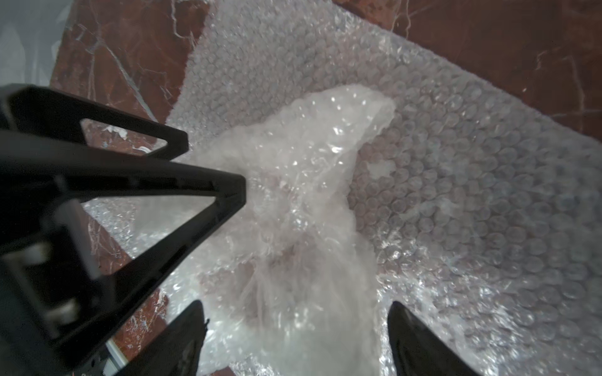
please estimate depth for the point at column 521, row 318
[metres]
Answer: Roughly 0.136 m.
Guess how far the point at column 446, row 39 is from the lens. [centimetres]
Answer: Roughly 15.6 cm.
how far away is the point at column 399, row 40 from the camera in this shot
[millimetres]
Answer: Roughly 167 mm.
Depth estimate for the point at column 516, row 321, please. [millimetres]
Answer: Roughly 137 mm.
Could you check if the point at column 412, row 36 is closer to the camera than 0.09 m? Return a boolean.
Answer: False
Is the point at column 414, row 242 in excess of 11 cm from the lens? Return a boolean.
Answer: True
